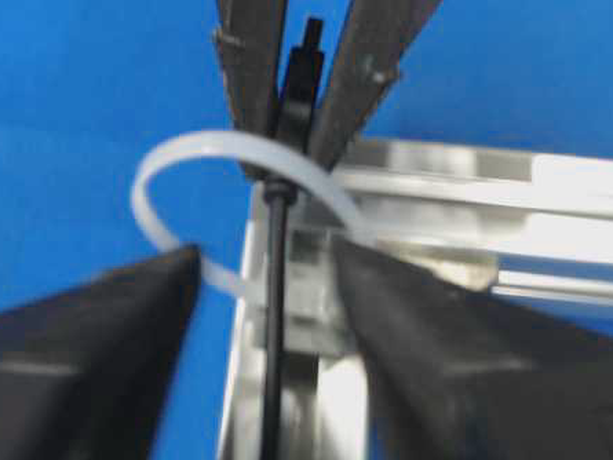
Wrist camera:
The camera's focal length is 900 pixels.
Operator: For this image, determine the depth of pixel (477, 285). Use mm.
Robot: About 193 mm.
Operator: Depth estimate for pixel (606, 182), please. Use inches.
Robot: Pixel (606, 182) sits about 7.9 in away.
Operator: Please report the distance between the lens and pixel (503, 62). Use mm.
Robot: Its depth is about 260 mm.
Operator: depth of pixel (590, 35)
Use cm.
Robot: Estimated at 26.7 cm.
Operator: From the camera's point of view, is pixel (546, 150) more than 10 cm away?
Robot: yes
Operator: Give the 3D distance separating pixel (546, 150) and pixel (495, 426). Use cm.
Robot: roughly 17.9 cm
